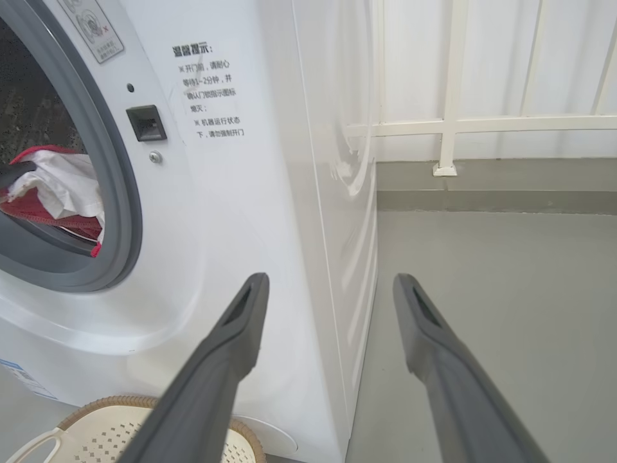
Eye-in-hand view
[INFO] point x=312, y=329 range from camera: 0.242 metres
[INFO] depth reading for point x=246, y=112: 0.161 metres
[INFO] closer to viewer point x=338, y=415 vs point x=493, y=190: Point x=338, y=415
[INFO] foreground pick, point x=418, y=413 vs point x=161, y=190: Point x=161, y=190
[INFO] sensor-to-point x=128, y=176 distance: 0.235 metres
[INFO] d(point x=312, y=329, point x=161, y=190): 0.152 metres
